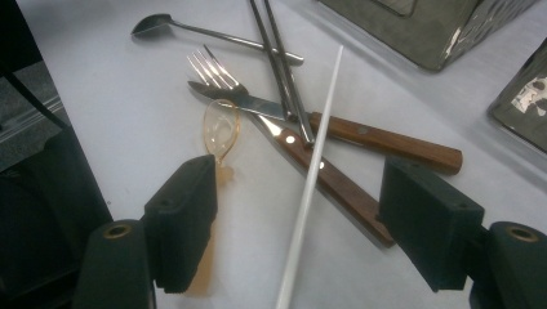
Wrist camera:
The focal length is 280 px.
Query: Could you tell me how far apart the point at [266, 213] and the point at [386, 243] really are in mm?
Result: 71
Query: Compute the depth of the point at [266, 213] in camera coordinates. [mm]
Result: 176
Query: If you measured straight from the point at [84, 192] to the point at [311, 264] with a ruler, what would you get in mm?
Result: 222
Query: From the camera, how far is the point at [84, 192] in mm?
Result: 258
Query: What distance separates the point at [386, 243] from the camera in mm?
Result: 153
Query: What is the depth separation between the point at [308, 256] and the point at [141, 191], the farther of the two in mm?
Result: 33
Query: Find the distance between the point at [468, 124] and the camera. [mm]
Result: 190
Query: Could you estimate how far the point at [311, 264] is from the camera in mm?
Result: 158
